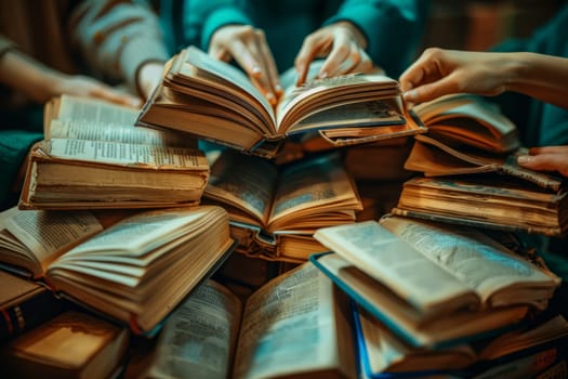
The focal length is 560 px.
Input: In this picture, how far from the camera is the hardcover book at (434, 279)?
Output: Around 44.5 cm.
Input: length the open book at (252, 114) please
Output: Around 27.1 cm.
